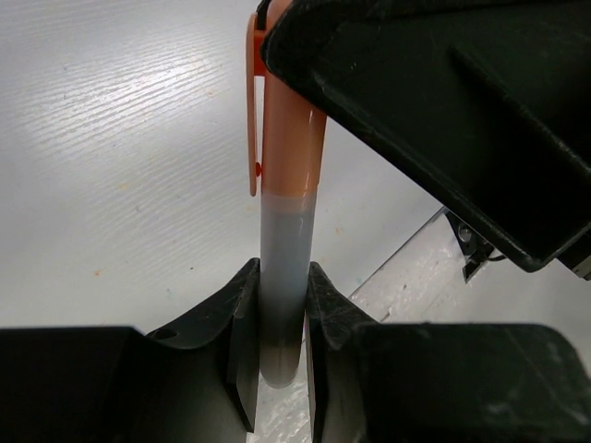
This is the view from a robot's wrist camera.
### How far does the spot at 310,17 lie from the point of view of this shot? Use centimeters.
The depth is 6.5 cm.

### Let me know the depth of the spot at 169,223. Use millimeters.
About 300 mm from the camera.

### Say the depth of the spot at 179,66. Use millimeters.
Approximately 314 mm.

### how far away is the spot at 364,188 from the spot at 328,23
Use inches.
Straight line: 14.4 in.

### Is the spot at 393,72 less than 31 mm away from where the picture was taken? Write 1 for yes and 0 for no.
0

